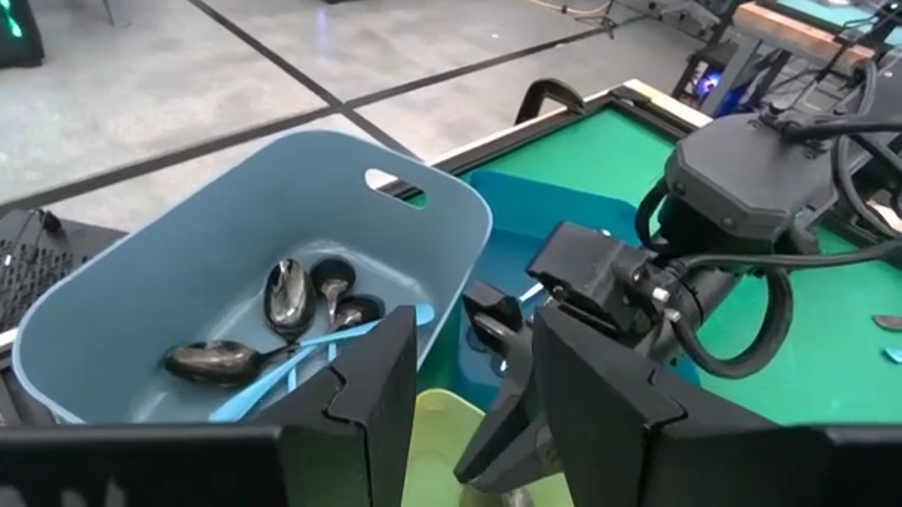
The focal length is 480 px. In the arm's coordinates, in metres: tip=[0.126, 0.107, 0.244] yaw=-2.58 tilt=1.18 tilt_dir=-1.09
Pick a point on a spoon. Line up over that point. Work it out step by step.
Spoon: pixel (289, 290)
Going straight down, the gripper lands: below the image
Error right in the image ≈ -0.085 m
Error up in the image ≈ 0.192 m
Image right, in the arm's axes = (cos(yaw), sin(yaw)) = (cos(-2.58), sin(-2.58)) = (-0.846, -0.533)
Image up, in the arm's axes = (-sin(yaw), cos(yaw)) = (0.533, -0.846)
Move = error right * image right + error up * image up = -0.085 * (-0.846, -0.533) + 0.192 * (0.533, -0.846) = (0.174, -0.117) m
Target = tip + move = (0.126, 0.107) + (0.174, -0.117) = (0.300, -0.010) m
Length of the move = sqrt(0.174^2 + (-0.117)^2) = 0.210 m
Lined up before moving (within 0.02 m)? 0.210 >= 0.02, so no
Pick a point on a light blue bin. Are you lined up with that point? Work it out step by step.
Light blue bin: pixel (164, 293)
Going straight down, the gripper lands: below the image
Error right in the image ≈ -0.154 m
Error up in the image ≈ 0.140 m
Image right, in the arm's axes = (cos(yaw), sin(yaw)) = (cos(-2.58), sin(-2.58)) = (-0.846, -0.533)
Image up, in the arm's axes = (-sin(yaw), cos(yaw)) = (0.533, -0.846)
Move = error right * image right + error up * image up = -0.154 * (-0.846, -0.533) + 0.140 * (0.533, -0.846) = (0.205, -0.036) m
Target = tip + move = (0.126, 0.107) + (0.205, -0.036) = (0.331, 0.071) m
Length of the move = sqrt(0.205^2 + (-0.036)^2) = 0.208 m
Lined up (within 0.02 m)? 0.208 >= 0.02, so no
